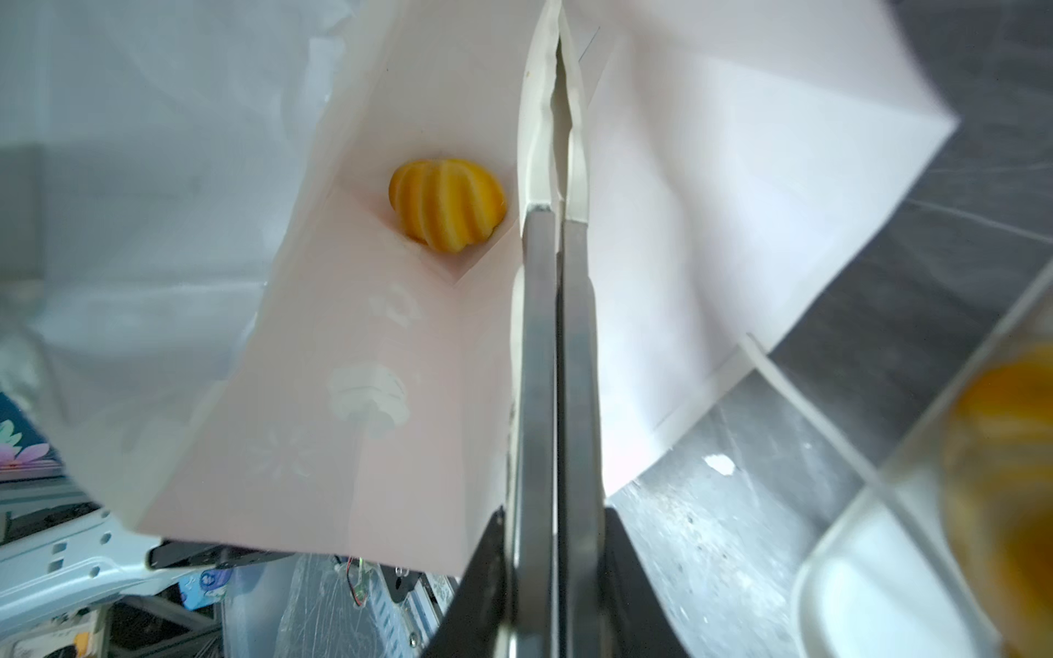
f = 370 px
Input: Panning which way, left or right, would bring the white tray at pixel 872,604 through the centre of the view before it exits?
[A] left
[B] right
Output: B
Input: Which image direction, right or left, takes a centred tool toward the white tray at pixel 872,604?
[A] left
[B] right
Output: B
